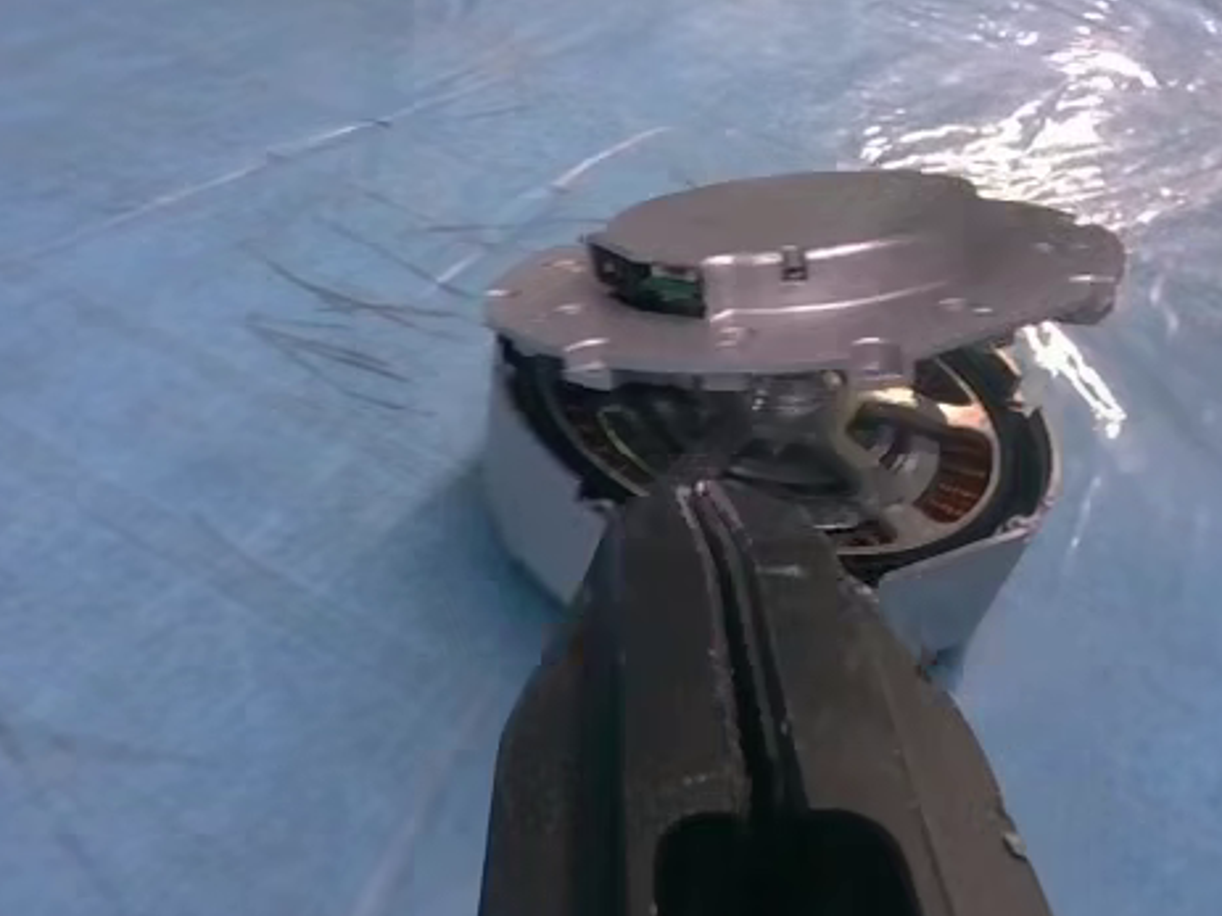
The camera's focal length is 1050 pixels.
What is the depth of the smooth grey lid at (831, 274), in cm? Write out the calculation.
Real size ~ 9.3 cm
Opposite edges: (508, 274), (1123, 274)
Apparent size = 1123 - 508 = 615 px
Distance = focal length * real size / apparent size = 1050 * 9.3 / 615 = 15.9 cm
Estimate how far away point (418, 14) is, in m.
0.389
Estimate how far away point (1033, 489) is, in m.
0.166
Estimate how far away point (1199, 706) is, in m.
0.177
